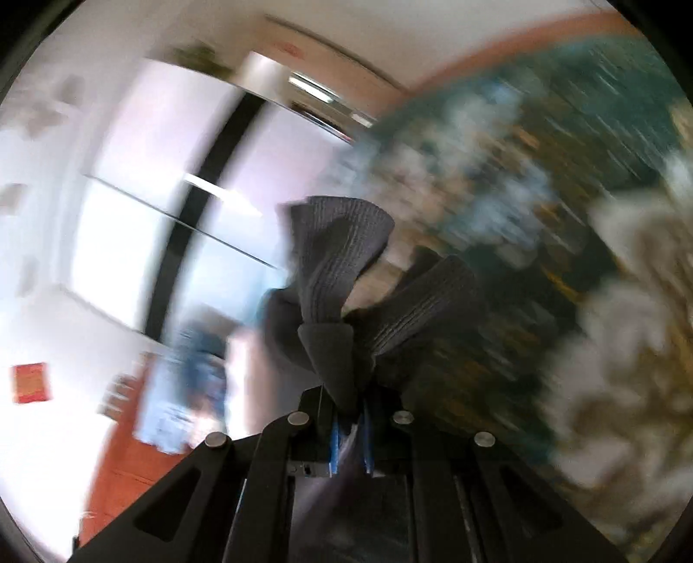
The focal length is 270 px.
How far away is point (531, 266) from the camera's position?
0.175 metres

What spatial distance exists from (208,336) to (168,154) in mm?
1305

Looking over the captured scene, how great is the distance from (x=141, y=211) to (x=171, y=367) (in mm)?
1194

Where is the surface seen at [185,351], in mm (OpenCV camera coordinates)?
(-885, 299, 1256)

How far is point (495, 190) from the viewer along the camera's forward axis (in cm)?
23.8

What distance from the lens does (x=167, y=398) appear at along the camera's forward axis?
94.1 centimetres

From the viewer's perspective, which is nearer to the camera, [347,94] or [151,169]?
[151,169]

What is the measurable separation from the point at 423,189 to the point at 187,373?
1345 millimetres

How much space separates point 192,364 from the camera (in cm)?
126.0

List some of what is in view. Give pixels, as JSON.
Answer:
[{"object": "floral dark green cover", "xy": [585, 217]}]

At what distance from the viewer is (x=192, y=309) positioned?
5.970 ft

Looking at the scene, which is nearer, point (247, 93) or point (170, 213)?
point (247, 93)

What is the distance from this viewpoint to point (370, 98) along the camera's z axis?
2.310 metres

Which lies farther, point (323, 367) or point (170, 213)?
point (170, 213)

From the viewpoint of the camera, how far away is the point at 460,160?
1.032ft

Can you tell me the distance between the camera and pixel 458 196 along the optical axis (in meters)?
0.296

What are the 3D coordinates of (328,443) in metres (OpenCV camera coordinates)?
(-0.005, 0.044, 0.072)

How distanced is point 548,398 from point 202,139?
6.585 feet
